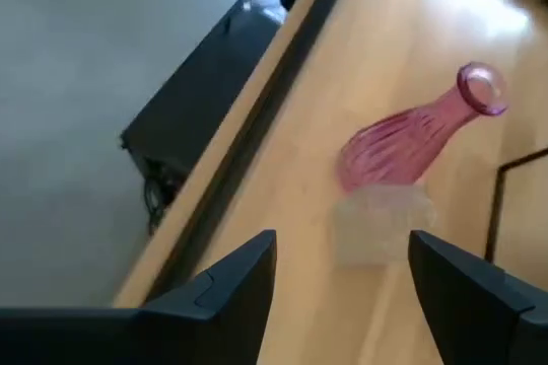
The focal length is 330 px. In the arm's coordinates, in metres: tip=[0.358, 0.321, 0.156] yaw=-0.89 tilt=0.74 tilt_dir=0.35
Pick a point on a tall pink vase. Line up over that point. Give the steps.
Tall pink vase: at (420, 132)
Where the gripper would land: (267, 278)
Gap right in the picture ≈ 0.084 m
Gap up in the picture ≈ 0.089 m
Picture right, in the arm's axes = (cos(yaw), sin(yaw)) = (cos(-0.89), sin(-0.89)) = (0.629, -0.777)
Picture up, in the arm's axes = (-sin(yaw), cos(yaw)) = (0.777, 0.629)
Move = gap right × picture right + gap up × picture up = 0.084 × (0.629, -0.777) + 0.089 × (0.777, 0.629) = (0.122, -0.009) m
New position = tip + move = (0.358, 0.321) + (0.122, -0.009) = (0.480, 0.312) m
Length of the move = √(0.122² + (-0.009)²) = 0.122 m
Lined up before the move (within 0.02 m)? 0.122 ≥ 0.02, so no
